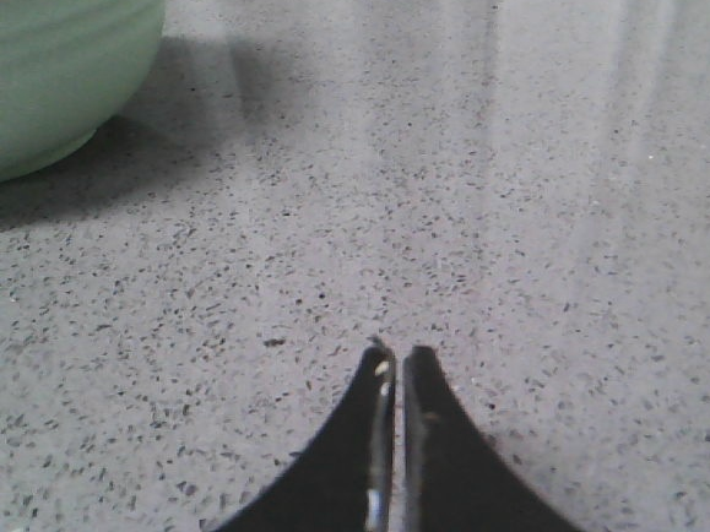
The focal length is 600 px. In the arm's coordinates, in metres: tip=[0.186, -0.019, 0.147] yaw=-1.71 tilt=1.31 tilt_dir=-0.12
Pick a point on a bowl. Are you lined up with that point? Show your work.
Bowl: pixel (80, 4)
Going straight down, the gripper lands at: (413, 499)
Offset right in the picture ≈ -0.102 m
Offset up in the picture ≈ 0.138 m
Picture right, in the arm's axes = (cos(yaw), sin(yaw)) = (cos(-1.71), sin(-1.71)) = (-0.139, -0.990)
Picture up, in the arm's axes = (-sin(yaw), cos(yaw)) = (0.990, -0.139)
Move = offset right · picture right + offset up · picture up = -0.102 · (-0.139, -0.990) + 0.138 · (0.990, -0.139) = (0.151, 0.082) m
Goal = tip + move = (0.186, -0.019) + (0.151, 0.082) = (0.337, 0.063) m
Distance to move = √(0.151² + 0.082²) = 0.172 m
Lined up (within 0.02 m)? 0.172 ≥ 0.02, so no
